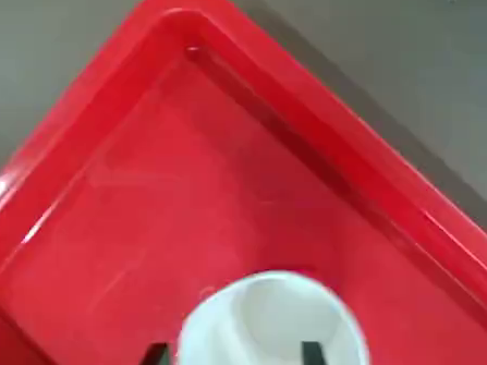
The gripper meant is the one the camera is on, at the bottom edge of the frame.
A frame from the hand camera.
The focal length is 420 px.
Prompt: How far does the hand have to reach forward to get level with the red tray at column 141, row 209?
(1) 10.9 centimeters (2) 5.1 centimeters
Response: (1)

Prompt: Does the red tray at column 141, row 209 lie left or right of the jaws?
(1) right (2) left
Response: (2)

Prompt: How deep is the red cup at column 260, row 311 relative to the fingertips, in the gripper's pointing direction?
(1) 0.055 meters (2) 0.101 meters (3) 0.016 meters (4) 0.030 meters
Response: (1)

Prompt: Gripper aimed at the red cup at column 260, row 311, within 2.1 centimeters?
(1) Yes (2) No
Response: (1)

